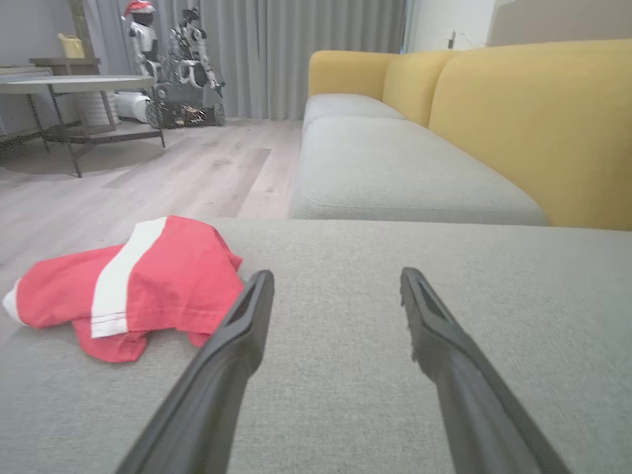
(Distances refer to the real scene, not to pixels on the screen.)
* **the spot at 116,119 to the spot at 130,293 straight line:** 345 cm
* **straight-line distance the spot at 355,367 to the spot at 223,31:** 394 cm
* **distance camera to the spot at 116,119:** 307 cm
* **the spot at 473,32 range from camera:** 181 cm
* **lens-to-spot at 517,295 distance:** 31 cm
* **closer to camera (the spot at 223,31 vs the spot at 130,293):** the spot at 130,293
